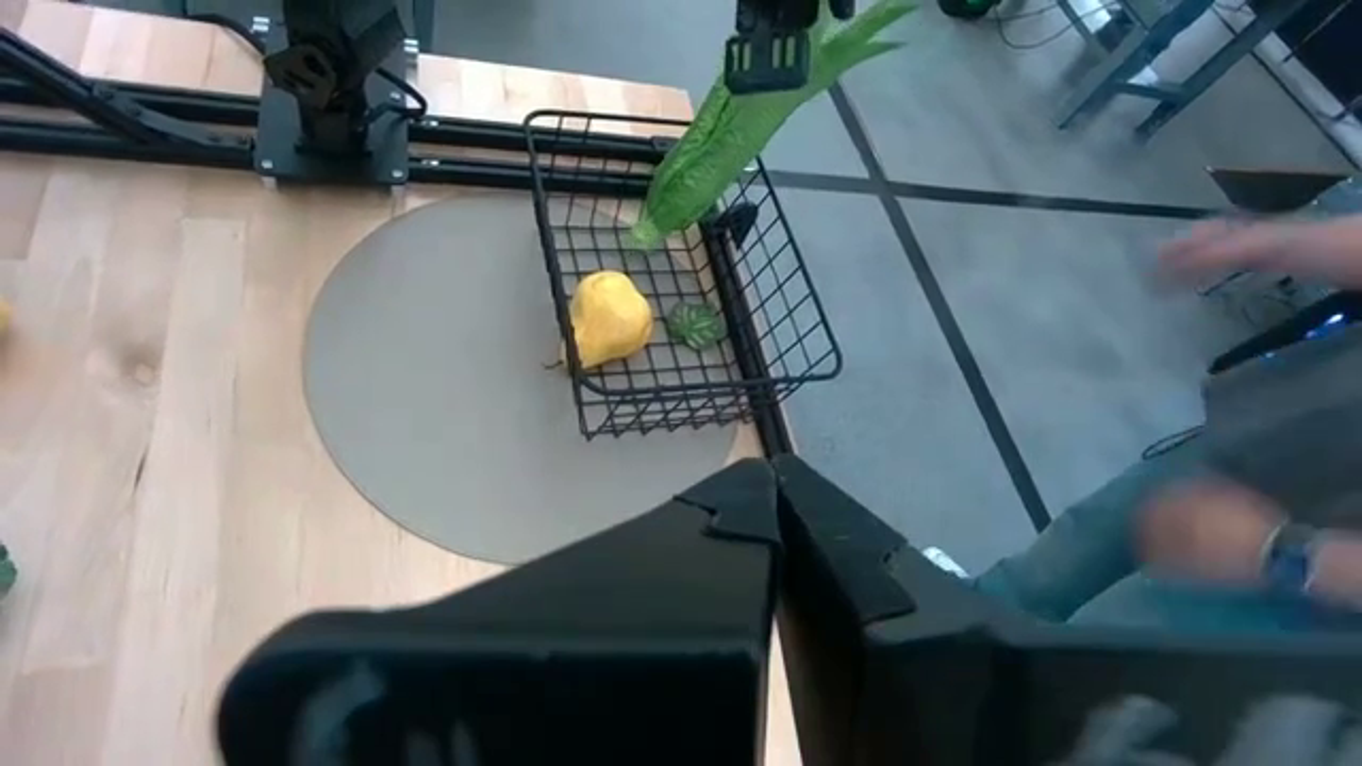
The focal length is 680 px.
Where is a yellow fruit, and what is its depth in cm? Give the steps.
Location: (611, 311)
Endpoints: (594, 272), (622, 355)
Size in pixels = sqrt((622 - 594)**2 + (355 - 272)**2) = 88 px
Physical size ~ 7.6 cm
Distance = focal length * physical size / size in pixels = 680 * 7.6 / 88 = 58.7 cm
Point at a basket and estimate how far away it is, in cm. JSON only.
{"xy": [726, 264], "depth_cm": 73.1}
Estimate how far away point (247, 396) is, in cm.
51.3
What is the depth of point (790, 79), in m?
0.48
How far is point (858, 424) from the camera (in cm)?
180.2
